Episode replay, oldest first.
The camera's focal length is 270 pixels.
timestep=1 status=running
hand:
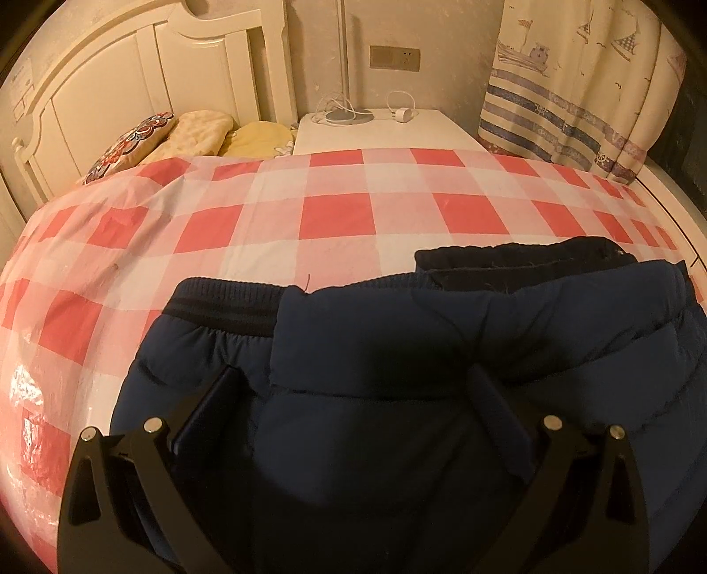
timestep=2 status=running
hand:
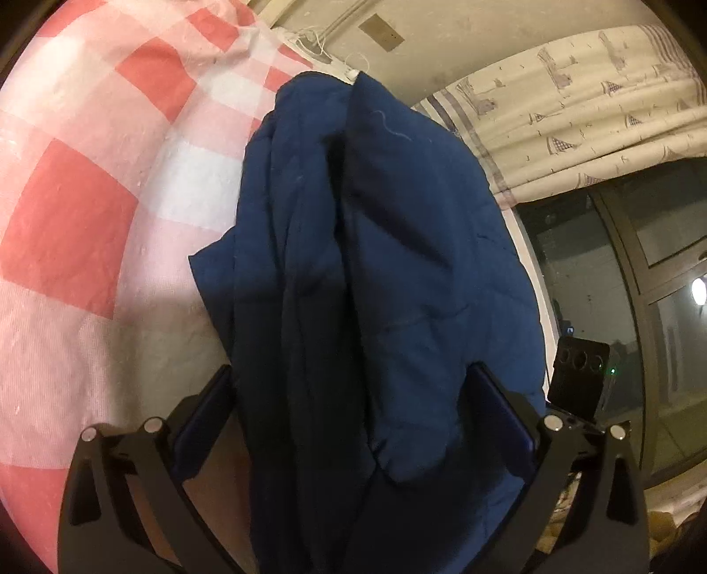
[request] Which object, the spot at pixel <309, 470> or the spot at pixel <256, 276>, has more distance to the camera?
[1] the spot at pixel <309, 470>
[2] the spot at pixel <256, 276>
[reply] [2]
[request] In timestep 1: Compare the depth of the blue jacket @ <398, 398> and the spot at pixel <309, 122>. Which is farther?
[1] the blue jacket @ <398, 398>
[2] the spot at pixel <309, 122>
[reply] [2]
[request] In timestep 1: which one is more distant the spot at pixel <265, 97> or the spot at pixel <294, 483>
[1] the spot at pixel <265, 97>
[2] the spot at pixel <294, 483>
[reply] [1]
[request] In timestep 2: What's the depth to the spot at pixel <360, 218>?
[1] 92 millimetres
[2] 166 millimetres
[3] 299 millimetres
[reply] [1]
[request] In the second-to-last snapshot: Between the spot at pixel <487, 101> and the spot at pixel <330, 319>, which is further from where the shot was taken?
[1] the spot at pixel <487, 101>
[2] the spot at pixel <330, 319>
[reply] [1]
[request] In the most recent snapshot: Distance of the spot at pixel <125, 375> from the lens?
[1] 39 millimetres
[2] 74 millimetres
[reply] [2]
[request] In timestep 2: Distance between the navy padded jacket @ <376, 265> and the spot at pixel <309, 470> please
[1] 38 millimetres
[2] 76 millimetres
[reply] [2]
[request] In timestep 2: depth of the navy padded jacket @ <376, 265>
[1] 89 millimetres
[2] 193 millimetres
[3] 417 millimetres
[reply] [1]
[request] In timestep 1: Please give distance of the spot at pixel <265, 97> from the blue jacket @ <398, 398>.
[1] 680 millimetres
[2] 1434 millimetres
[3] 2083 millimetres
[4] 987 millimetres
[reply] [4]
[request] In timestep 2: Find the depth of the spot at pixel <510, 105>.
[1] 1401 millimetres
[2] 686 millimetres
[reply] [2]
